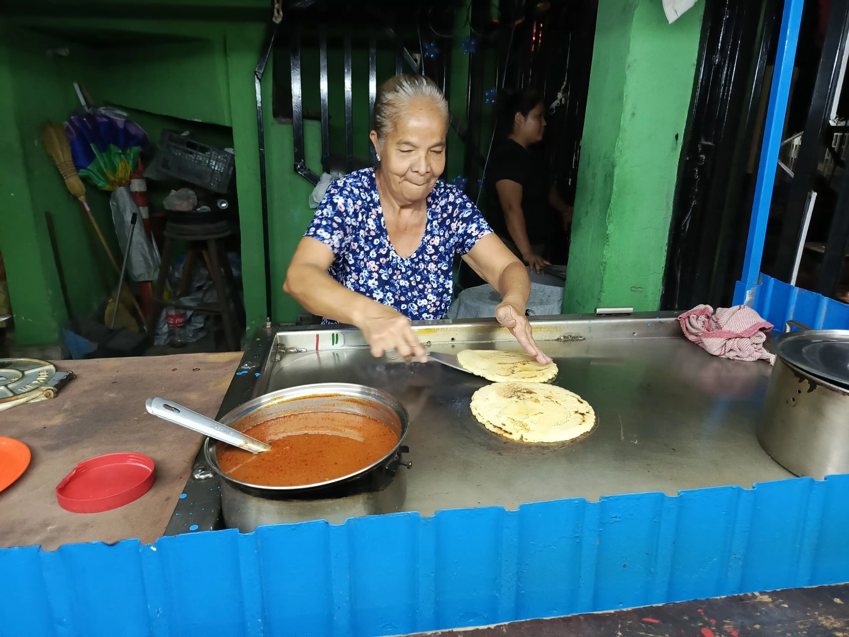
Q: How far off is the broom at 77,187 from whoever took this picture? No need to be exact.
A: approximately 3301 millimetres
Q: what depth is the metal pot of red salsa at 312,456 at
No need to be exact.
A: approximately 967 millimetres
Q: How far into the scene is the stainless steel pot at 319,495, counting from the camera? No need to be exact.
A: approximately 844 millimetres
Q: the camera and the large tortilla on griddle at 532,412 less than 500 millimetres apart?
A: no
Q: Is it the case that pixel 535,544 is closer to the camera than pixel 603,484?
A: yes
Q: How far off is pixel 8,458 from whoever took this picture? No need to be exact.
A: approximately 1135 millimetres
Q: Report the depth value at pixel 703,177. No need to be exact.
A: approximately 2090 millimetres
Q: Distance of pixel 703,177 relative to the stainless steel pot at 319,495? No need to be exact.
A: approximately 1727 millimetres
